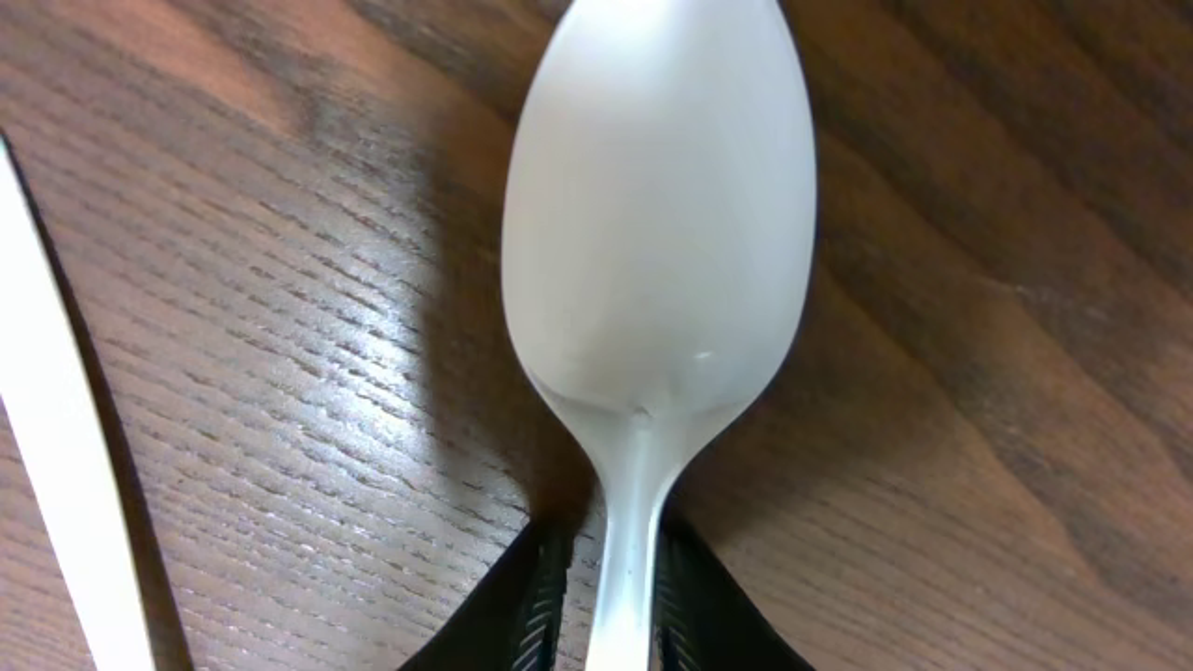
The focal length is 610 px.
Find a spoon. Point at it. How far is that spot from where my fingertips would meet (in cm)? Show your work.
Where the fingertips would meet: at (598, 551), depth ≈ 9.5 cm
Spoon: at (660, 189), depth ≈ 7.2 cm
Forward = object depth − fingertip depth = 7.2 − 9.5 = -2.3 cm
Right of the fingertips ≈ 0.8 cm
Down from the fingertips ≈ -5.1 cm
Distance = √(forward² + right² + down²) = √((-2.3)² + 0.8² + (-5.1)²) = 5.7 cm
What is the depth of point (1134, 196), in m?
0.077
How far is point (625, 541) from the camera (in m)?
0.090
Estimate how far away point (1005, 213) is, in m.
0.078
